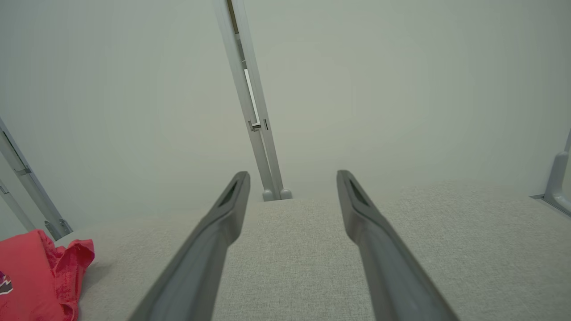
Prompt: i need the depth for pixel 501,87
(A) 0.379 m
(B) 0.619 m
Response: B

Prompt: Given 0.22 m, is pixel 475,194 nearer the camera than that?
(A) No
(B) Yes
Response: A

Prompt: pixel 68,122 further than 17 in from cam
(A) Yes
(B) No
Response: A

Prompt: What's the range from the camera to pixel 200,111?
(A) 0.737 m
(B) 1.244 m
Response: A

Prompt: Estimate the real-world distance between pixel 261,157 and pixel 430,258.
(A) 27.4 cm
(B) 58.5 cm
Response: B

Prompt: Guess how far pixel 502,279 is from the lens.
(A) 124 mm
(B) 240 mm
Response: B

